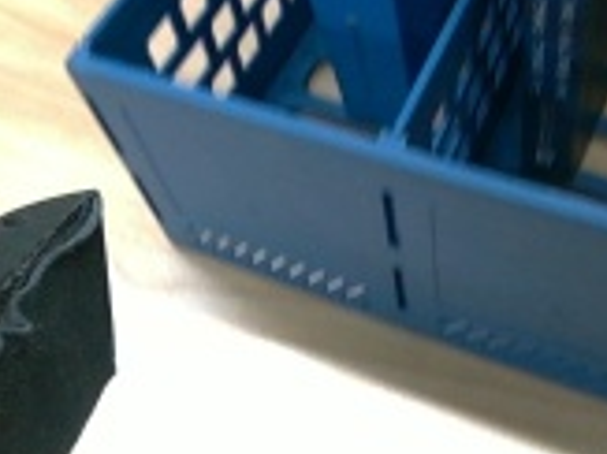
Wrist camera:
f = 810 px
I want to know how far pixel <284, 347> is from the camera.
24.7 cm
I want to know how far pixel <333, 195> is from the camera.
19.2 cm
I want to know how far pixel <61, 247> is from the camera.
8.6 cm
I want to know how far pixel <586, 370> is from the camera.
21.0 cm
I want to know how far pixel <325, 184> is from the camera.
18.9 cm
